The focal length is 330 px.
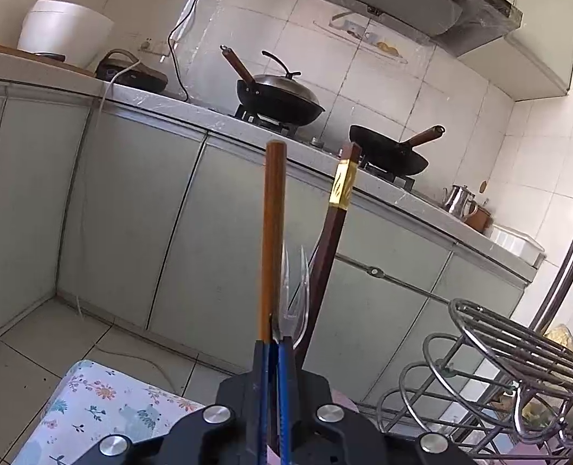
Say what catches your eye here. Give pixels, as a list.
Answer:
- gold band (343, 184)

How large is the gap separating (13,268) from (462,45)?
186.4cm

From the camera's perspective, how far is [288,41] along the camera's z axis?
1.296 meters

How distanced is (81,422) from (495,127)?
5.955ft

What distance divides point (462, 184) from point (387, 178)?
0.563 m

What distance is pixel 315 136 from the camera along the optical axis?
1400 millimetres

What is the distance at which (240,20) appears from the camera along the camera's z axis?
1266 mm

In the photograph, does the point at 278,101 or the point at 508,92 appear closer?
the point at 278,101

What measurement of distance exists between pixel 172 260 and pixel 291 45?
1037mm

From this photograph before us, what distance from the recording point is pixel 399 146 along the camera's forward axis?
39.86 inches

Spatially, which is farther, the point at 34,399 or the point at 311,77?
the point at 311,77

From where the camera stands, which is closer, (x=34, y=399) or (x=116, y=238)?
(x=34, y=399)

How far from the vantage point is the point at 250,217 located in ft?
2.982

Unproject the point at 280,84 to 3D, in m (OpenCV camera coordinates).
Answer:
(-0.016, -0.501, 1.048)

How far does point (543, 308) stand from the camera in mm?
484

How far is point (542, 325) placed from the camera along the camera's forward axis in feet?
1.569

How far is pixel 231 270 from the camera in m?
0.947

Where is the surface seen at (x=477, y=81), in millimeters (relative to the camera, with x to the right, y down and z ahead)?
(930, -757, 1318)
